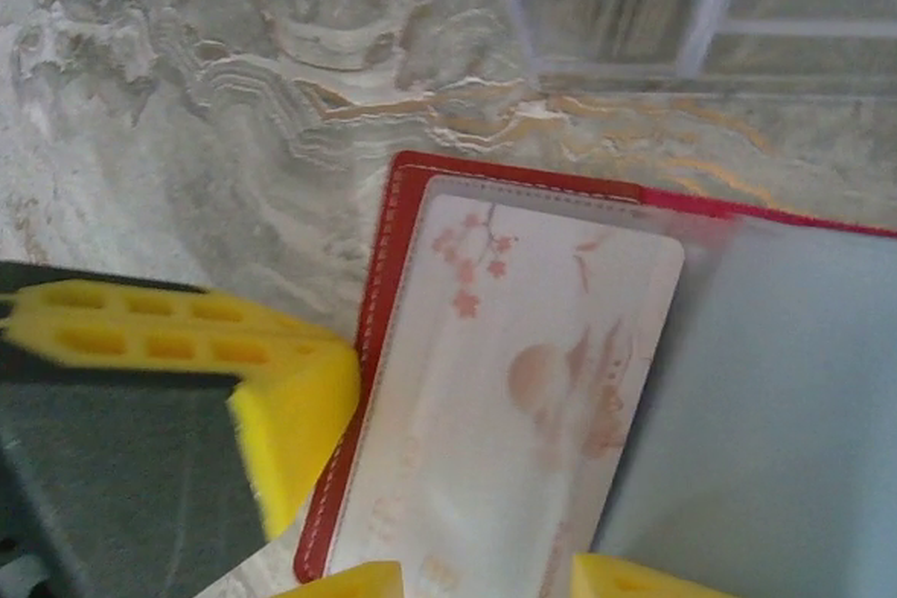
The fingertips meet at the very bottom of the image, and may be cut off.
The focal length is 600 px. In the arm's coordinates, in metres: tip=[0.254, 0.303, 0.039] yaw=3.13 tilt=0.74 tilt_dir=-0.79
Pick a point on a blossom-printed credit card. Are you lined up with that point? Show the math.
Blossom-printed credit card: at (524, 407)
Spot straight below the gripper: (534, 560)
Offset right in the picture ≈ -0.001 m
Offset up in the picture ≈ 0.028 m
Picture right, in the arm's axes = (cos(yaw), sin(yaw)) = (cos(3.13), sin(3.13)) = (-1.000, 0.012)
Picture up, in the arm's axes = (-sin(yaw), cos(yaw)) = (-0.012, -1.000)
Move = offset right × picture right + offset up × picture up = -0.001 × (-1.000, 0.012) + 0.028 × (-0.012, -1.000) = (0.001, -0.028) m
Target = tip + move = (0.254, 0.303) + (0.001, -0.028) = (0.255, 0.275) m
Distance to move = √(0.001² + (-0.028)²) = 0.028 m
Lined up (within 0.02 m)? 0.028 ≥ 0.02, so no
